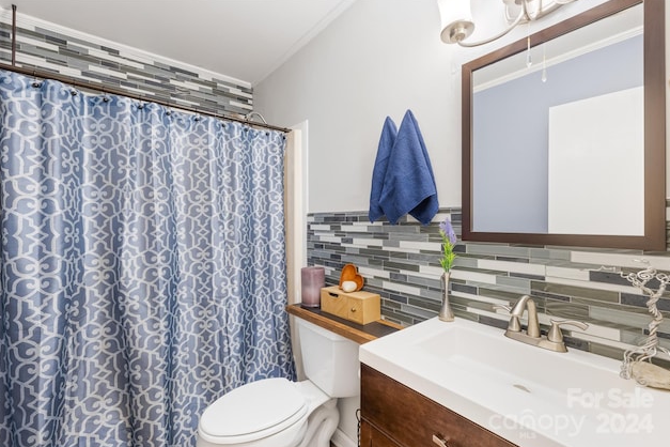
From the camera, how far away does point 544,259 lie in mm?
955

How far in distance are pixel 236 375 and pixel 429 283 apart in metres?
1.25

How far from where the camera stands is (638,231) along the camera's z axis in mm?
789

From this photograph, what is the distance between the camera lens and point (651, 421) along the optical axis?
0.59 meters

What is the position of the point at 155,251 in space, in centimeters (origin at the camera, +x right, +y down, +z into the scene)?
(-90, 14, 150)

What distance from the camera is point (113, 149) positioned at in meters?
1.45

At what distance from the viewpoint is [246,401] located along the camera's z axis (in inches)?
53.7

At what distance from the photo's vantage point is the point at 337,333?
136 cm

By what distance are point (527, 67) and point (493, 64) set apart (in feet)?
0.39

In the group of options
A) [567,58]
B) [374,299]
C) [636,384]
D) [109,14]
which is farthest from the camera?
[109,14]

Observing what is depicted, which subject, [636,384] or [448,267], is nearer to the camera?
[636,384]

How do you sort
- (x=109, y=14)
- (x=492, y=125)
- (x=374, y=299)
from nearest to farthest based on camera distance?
(x=492, y=125)
(x=374, y=299)
(x=109, y=14)

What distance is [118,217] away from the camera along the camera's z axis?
1.45 m

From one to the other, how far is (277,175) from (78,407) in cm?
151

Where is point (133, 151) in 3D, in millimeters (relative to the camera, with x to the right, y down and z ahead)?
(-1001, -358, 1481)

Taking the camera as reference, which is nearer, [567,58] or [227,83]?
[567,58]

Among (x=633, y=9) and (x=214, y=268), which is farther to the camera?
(x=214, y=268)

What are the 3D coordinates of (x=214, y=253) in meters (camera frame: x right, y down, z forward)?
(-0.68, 0.17, 1.67)

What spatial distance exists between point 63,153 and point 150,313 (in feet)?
2.71

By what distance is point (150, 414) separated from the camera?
1.44m

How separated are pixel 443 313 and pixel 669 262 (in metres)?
0.64

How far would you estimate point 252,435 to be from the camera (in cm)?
117

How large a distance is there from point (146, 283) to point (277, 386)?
0.82 metres
